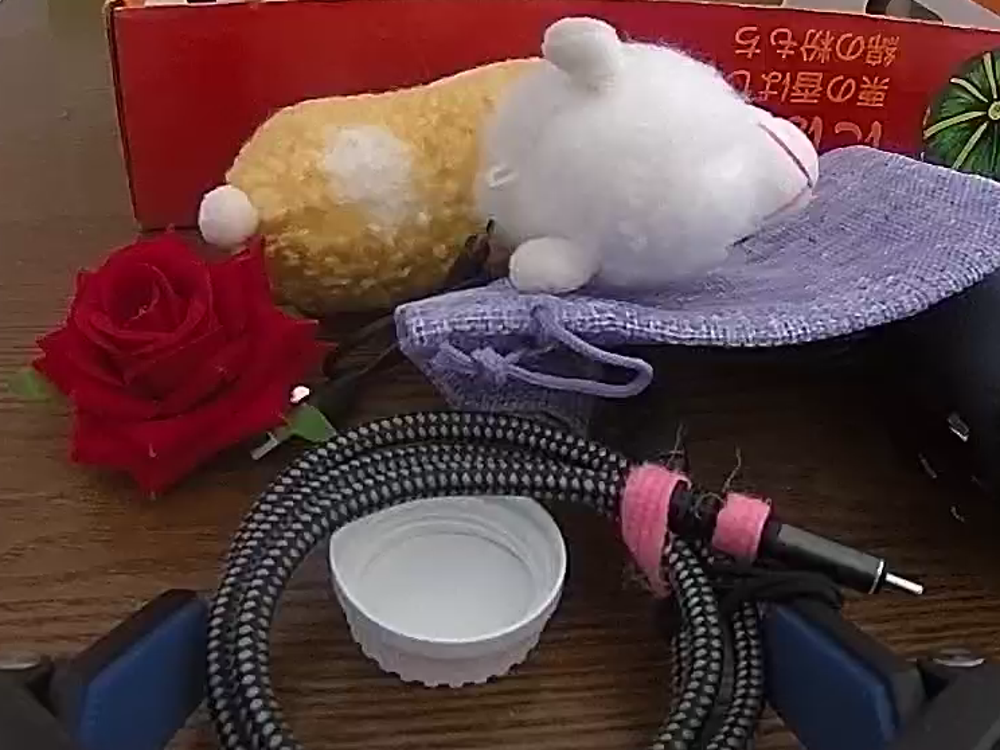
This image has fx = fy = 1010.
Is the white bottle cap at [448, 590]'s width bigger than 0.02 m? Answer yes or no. Yes
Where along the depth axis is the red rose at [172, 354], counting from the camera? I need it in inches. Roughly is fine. 8 in
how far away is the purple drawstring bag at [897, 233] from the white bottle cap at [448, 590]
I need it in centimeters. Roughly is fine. 12 cm
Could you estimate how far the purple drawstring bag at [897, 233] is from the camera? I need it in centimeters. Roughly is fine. 21 cm
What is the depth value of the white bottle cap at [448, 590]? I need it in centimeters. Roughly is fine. 17 cm
